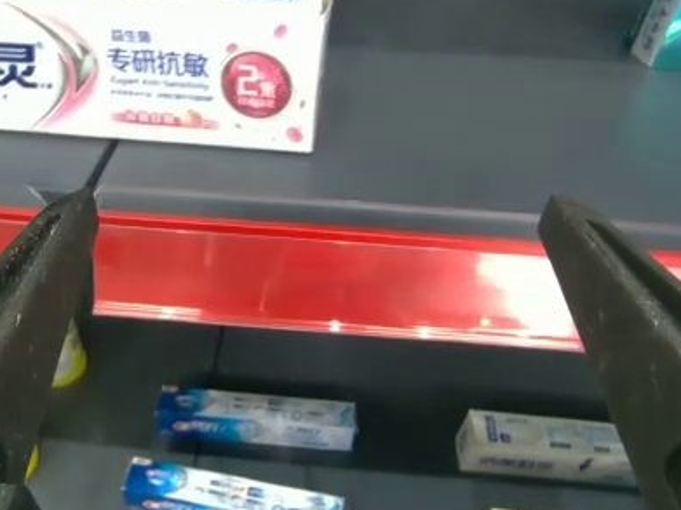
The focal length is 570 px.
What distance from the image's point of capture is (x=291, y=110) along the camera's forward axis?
235 millimetres

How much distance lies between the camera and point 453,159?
0.251 m

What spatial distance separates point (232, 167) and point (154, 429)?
46.3cm

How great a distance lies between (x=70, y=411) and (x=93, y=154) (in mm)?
470

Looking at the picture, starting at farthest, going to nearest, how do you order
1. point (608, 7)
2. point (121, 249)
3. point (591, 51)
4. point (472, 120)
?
point (608, 7) → point (591, 51) → point (472, 120) → point (121, 249)

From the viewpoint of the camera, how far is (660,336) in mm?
95

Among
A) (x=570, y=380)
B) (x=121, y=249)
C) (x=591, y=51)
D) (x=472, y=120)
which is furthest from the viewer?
(x=570, y=380)

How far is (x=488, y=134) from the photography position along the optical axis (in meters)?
0.269

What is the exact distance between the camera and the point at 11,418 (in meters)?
0.081

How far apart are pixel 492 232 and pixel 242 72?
116mm

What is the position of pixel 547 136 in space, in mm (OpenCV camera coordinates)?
(94, -54, 273)

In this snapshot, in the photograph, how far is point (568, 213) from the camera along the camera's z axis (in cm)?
12.6

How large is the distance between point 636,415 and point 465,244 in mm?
126

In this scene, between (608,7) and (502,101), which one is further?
(608,7)

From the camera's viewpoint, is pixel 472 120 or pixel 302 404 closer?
pixel 472 120

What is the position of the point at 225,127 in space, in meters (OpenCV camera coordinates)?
(-0.049, -0.054, 0.240)

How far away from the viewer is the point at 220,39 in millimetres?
217

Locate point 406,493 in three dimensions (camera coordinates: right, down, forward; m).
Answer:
(0.065, 0.240, 0.592)

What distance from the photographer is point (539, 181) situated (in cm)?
24.3

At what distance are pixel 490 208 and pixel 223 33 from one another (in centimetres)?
12.2

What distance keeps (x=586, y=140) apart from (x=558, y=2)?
18.9cm

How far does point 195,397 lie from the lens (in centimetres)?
59.2

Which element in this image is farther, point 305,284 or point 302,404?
point 302,404
